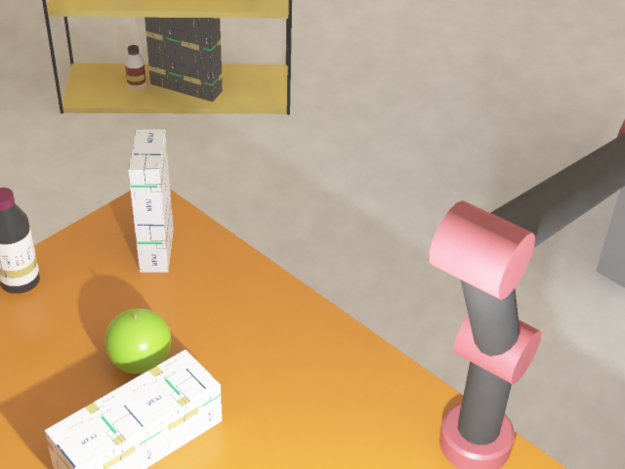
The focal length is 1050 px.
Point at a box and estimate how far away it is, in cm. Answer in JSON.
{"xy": [151, 199], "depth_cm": 136.9}
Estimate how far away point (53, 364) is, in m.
1.331
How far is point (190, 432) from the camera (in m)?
1.242
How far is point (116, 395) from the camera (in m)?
1.210
